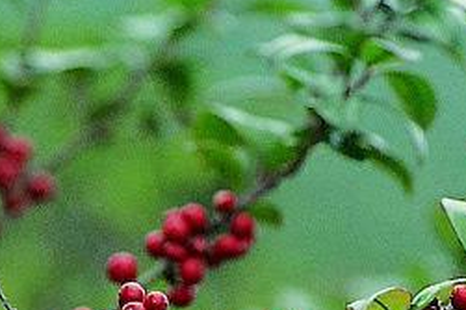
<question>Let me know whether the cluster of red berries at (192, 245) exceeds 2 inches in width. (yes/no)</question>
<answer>No.</answer>
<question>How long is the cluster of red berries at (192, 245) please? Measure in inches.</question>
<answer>1.5</answer>
